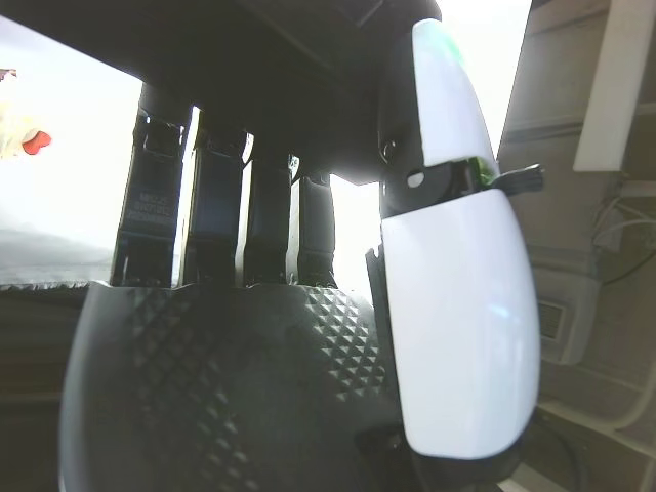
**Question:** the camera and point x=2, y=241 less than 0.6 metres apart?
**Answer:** Yes

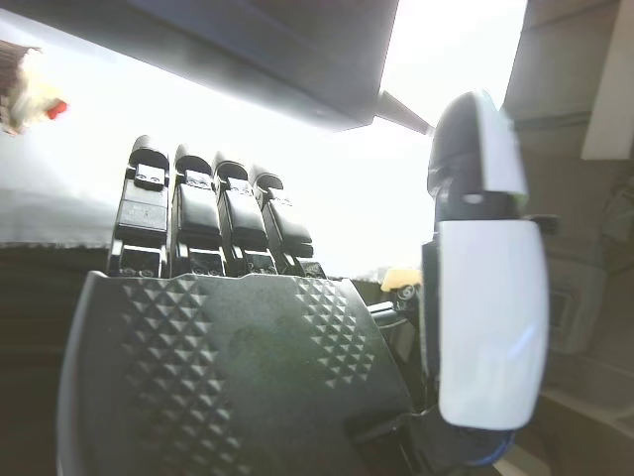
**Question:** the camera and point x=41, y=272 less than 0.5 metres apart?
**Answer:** No

